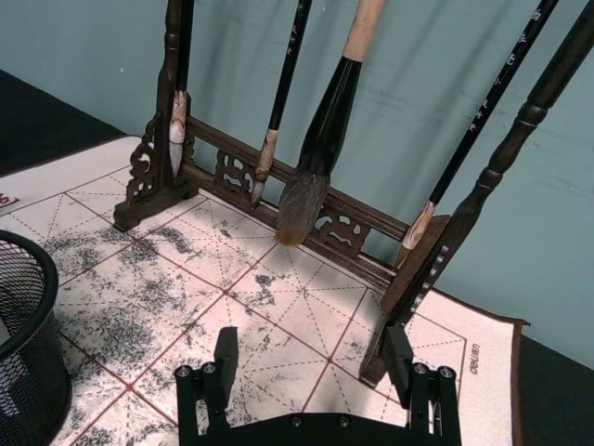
How much distance separates the camera from pixel (139, 274) (meters)?
Answer:
0.297 m
distance pixel (130, 215) and pixel (486, 291)
Measure in meters.
Answer:
0.348 m
What's the depth to pixel (536, 238) (meters)?
Answer:
0.322 m
Does pixel (486, 291) sit beyond the 0.87 m mark from the camera? Reply YES or NO.
Answer:
NO
At what distance from the camera does pixel (429, 86) appear (meters)?
Answer:
0.309 m
Quick one: depth of pixel (130, 215) (meters)?
Answer:
0.327 m
Pixel (536, 238) from pixel (139, 274), distance (meters)?
Answer:
0.344 m
